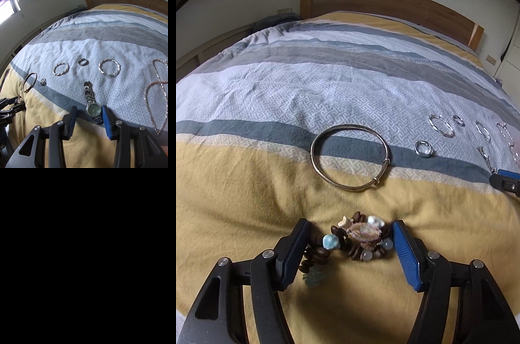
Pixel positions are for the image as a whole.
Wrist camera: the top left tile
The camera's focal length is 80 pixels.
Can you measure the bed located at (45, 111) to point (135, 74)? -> My estimate is 176mm.
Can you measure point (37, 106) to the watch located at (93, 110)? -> My estimate is 118mm.
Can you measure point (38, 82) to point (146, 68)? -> My estimate is 248mm.
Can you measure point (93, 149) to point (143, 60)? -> My estimate is 182mm.
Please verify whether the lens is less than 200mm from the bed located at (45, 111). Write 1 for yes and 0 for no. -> 1
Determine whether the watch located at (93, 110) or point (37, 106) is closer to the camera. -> the watch located at (93, 110)
